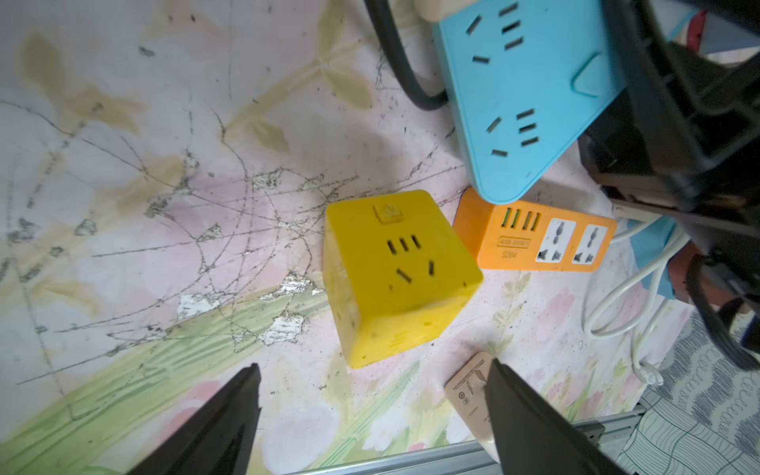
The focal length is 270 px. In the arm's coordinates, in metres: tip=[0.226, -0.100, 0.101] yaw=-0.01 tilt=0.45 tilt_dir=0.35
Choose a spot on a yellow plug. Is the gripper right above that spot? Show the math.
Yellow plug: pixel (402, 274)
Spot straight below the gripper: (320, 277)
Gap right in the image ≈ 0.023 m
Gap up in the image ≈ 0.026 m
Image right, in the arm's axes = (cos(yaw), sin(yaw)) = (cos(-0.01), sin(-0.01)) = (1.000, -0.010)
Image up, in the arm's axes = (-sin(yaw), cos(yaw)) = (0.010, 1.000)
Move = gap right · image right + gap up · image up = 0.023 · (1.000, -0.010) + 0.026 · (0.010, 1.000) = (0.023, 0.026) m
Goal = tip + move = (0.226, -0.100) + (0.023, 0.026) = (0.249, -0.074) m
Length of the move = √(0.023² + 0.026²) = 0.035 m
Lined up (within 0.02 m)? 0.035 ≥ 0.02, so no
